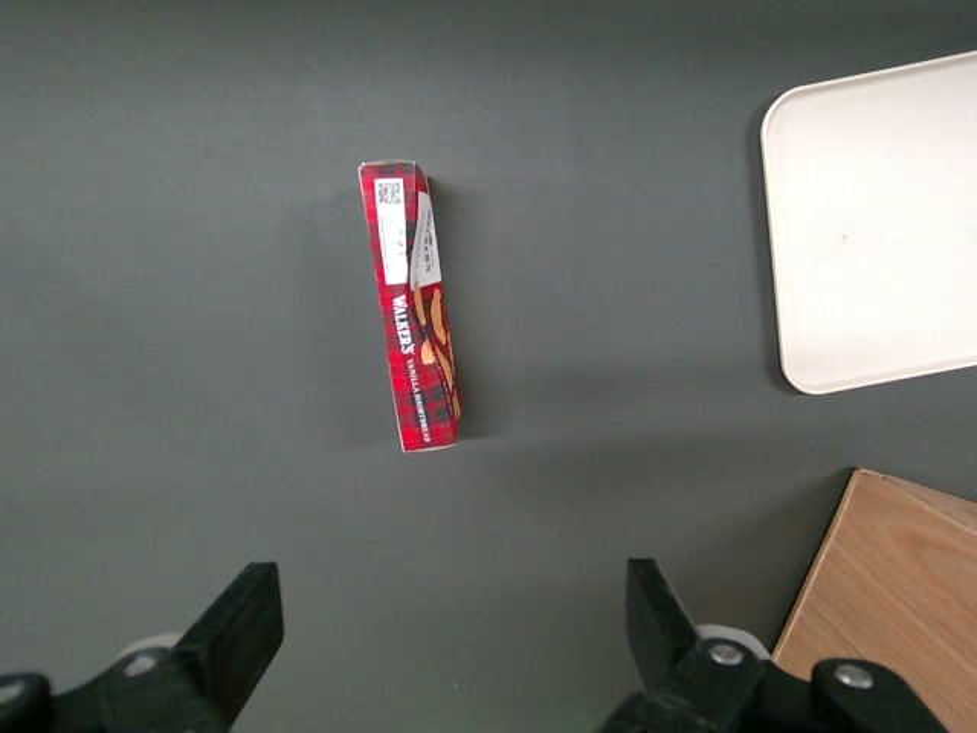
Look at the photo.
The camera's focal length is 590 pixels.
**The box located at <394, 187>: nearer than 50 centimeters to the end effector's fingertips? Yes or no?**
yes

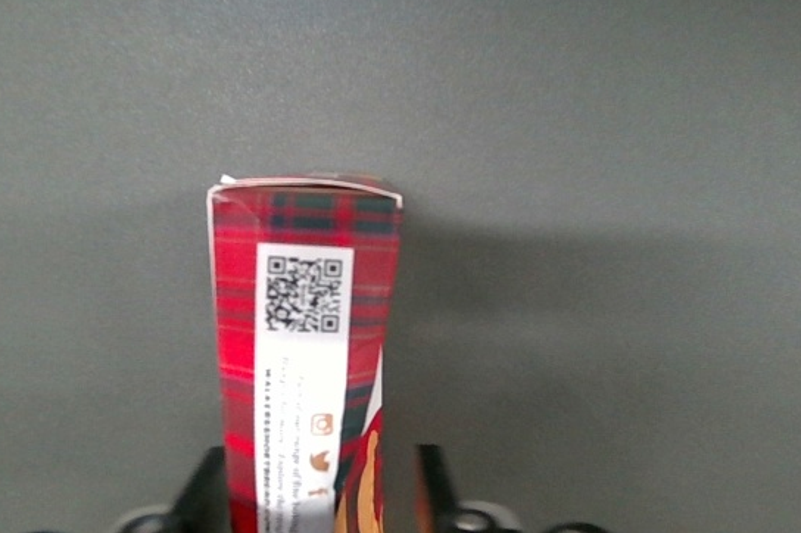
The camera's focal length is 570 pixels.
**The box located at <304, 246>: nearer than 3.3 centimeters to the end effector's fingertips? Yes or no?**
no

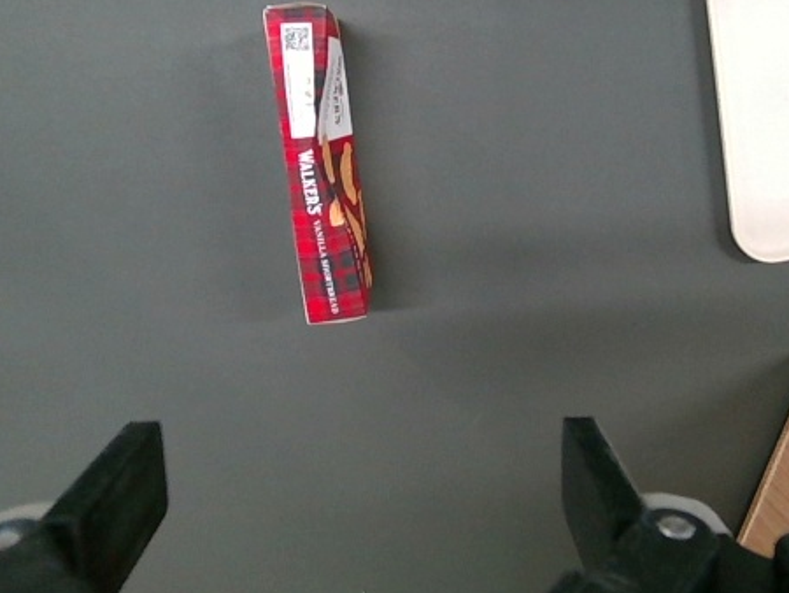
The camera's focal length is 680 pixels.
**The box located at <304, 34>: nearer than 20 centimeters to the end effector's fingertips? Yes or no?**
no

